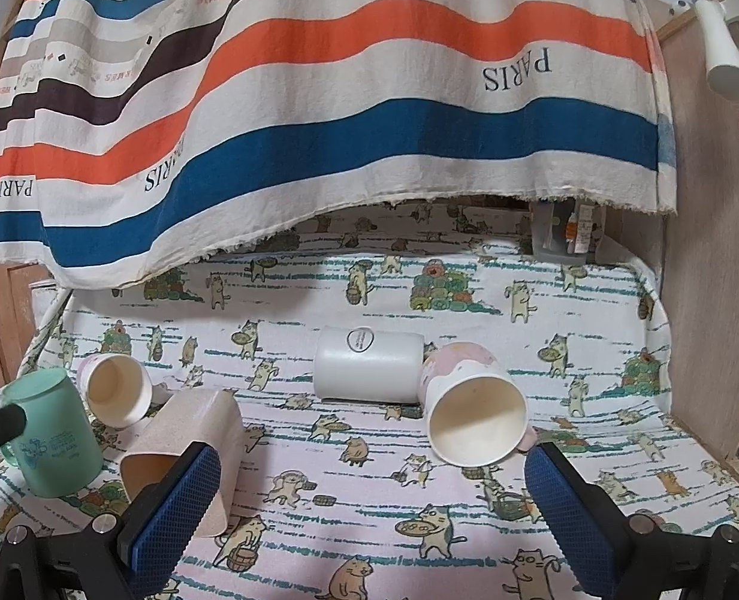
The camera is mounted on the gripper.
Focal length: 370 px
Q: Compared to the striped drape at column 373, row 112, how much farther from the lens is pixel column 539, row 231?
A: approximately 6.1 centimeters
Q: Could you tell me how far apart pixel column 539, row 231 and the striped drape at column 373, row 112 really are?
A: approximately 24.4 centimeters
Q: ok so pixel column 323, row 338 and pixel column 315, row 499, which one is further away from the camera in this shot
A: pixel column 323, row 338
